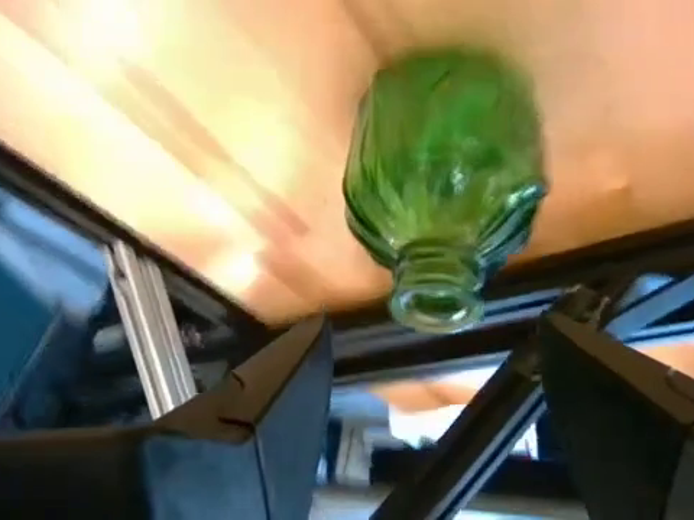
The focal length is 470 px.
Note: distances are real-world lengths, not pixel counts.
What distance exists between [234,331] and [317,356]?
0.220 meters

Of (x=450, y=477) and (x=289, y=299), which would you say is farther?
(x=289, y=299)

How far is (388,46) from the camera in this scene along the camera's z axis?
0.162 metres

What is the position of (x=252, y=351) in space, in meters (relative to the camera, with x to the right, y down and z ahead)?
(-0.058, 0.057, 0.298)

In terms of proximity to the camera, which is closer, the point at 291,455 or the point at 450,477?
the point at 291,455

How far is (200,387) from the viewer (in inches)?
10.68

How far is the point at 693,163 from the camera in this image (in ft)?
0.583

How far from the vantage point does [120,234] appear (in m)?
0.254

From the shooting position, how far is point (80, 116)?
0.704 ft

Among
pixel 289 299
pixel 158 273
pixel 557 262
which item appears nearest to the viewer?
pixel 557 262

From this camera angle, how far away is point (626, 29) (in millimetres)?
141

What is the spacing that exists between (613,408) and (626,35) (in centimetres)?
12.8

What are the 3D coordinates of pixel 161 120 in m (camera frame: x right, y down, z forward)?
(-0.079, -0.060, 0.208)

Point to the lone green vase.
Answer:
[447,159]

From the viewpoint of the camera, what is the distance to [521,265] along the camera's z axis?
0.782ft

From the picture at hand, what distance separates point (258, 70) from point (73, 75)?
79mm

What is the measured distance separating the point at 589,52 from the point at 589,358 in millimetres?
119

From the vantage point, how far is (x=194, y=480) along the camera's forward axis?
4.6cm
